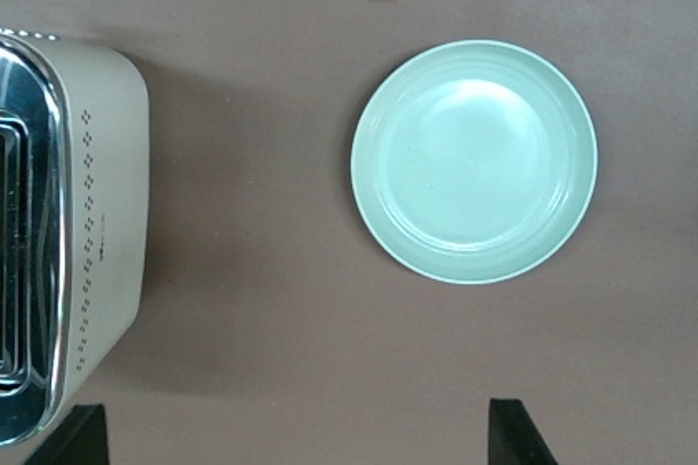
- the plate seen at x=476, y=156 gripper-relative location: 12.0 centimetres to the right, then 4.3 centimetres up, then 37.5 centimetres forward.
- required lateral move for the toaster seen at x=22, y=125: Left.
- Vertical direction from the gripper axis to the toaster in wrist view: Up.
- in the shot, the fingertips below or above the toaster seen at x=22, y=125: Below.
